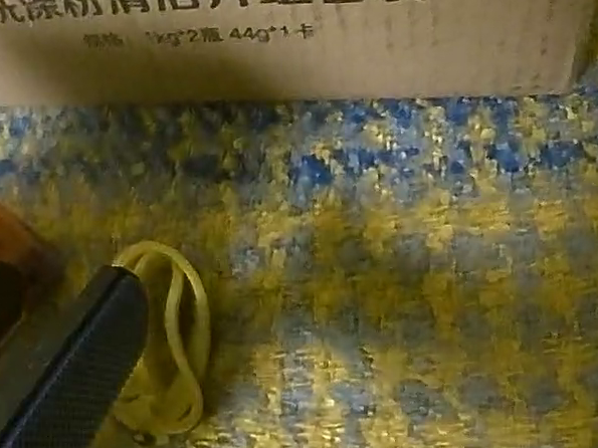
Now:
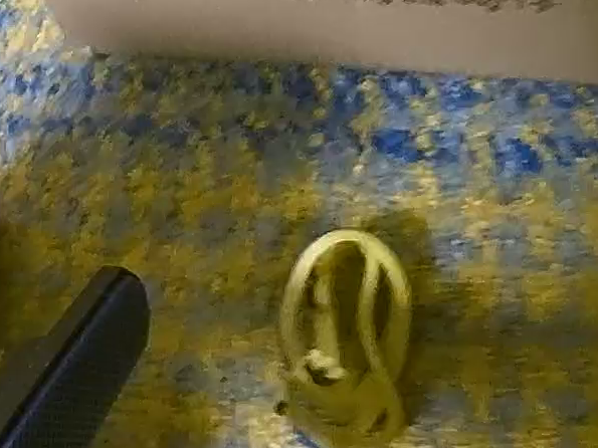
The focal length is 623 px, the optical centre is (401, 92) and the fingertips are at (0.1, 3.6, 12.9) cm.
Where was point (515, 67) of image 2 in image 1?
[308, 90]
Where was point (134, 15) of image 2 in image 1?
out of view
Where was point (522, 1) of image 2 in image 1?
[286, 30]
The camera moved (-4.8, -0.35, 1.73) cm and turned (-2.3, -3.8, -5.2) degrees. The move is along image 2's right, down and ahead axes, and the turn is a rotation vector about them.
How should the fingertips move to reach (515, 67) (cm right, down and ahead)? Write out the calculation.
In image 1: (308, 90)
Lens distortion: small
Corrected for the turn = (308, 90) rotated by (2.3, 3.8, 5.2) degrees = (351, 59)
Shift in x = 351 - 515 = -164 px
Pixels from centre = 351 - 401 = -50 px
Depth = (focal length * move right - pixels from centre * move ahead) / shift = (623 * (-4.8) - (-50) * 1.73) / (-164) = (-2990.4 - (-86.5)) / (-164) = -2903.9 / (-164) = 17.7 cm
Right of the camera = (x - centre x) * depth / focal length = (515 - 401) * 17.7 / 623 = 3.2 cm
Down from the camera = (y - centre y) * depth / focal length = (67 - 92) * 17.7 / 623 = -0.7 cm
Offset = (right, down, depth) - fingertips = (3.2, -0.7, 17.7) - (0.1, 3.6, 12.9) = (3.1, -4.3, 4.8) cm
Is that point where the fingertips would close? no
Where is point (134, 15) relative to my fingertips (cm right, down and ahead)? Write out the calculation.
In image 1: out of view, so can't triangulate
Depth by eye ≈ 17.3 cm
Right of the camera ≈ -8.0 cm
Down from the camera ≈ -2.3 cm
Offset = (right, down, depth) - fingertips = (-8.0, -2.3, 17.3) - (0.1, 3.6, 12.9) = (-8.1, -5.9, 4.4) cm
Is that point where the fingertips would close? no
